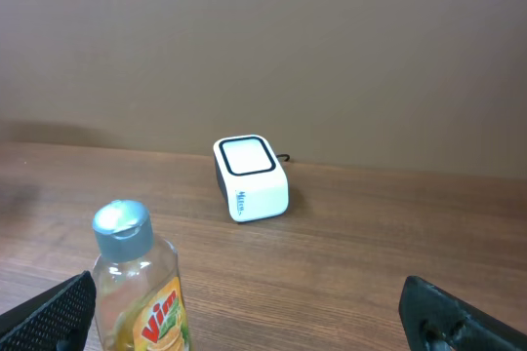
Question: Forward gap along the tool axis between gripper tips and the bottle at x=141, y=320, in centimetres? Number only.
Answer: 6.6

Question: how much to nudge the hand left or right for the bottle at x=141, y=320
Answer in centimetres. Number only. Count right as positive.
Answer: -6.5

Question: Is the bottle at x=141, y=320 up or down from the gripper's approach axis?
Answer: down

